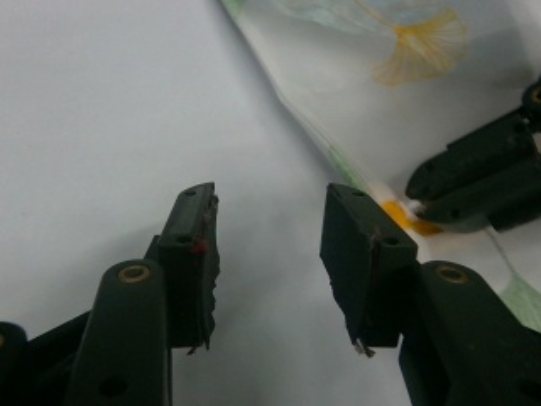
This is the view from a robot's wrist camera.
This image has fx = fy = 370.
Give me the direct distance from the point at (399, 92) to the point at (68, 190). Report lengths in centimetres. 16.0 cm
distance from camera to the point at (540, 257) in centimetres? 15.6 cm
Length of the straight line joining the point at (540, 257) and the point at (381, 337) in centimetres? 11.2 cm
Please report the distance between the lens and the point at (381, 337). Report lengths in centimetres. 8.1 cm
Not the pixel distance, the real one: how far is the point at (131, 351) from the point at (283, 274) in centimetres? 9.0 cm
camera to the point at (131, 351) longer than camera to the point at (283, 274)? nope
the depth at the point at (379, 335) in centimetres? 8.1 cm
